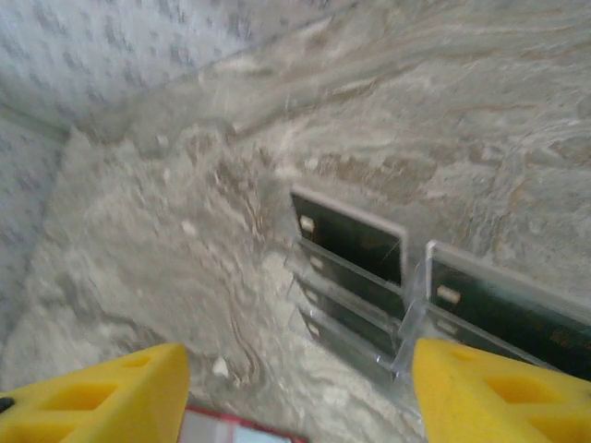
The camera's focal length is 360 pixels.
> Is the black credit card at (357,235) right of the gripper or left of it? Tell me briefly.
Hmm, right.
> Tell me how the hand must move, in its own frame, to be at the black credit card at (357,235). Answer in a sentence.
The gripper should go 36 mm to the right, 29 mm down and 125 mm forward.
